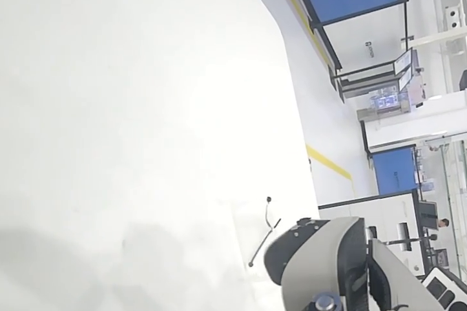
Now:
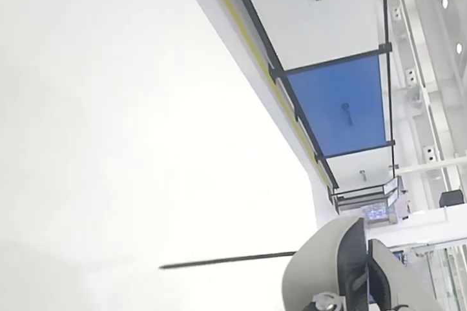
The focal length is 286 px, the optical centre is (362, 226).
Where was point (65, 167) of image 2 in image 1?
out of view
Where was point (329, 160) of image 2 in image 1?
[327, 28]
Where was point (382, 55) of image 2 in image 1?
out of view
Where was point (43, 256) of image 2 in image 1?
out of view
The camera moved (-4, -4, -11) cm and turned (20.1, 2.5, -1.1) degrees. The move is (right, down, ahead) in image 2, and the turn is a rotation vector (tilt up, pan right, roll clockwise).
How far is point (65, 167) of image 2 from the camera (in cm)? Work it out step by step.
Same point in image 1: out of view, so can't triangulate
Estimated depth ≈ 15.8 cm
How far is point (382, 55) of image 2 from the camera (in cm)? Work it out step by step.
Same point in image 1: out of view, so can't triangulate
Estimated depth ≈ 196.3 cm
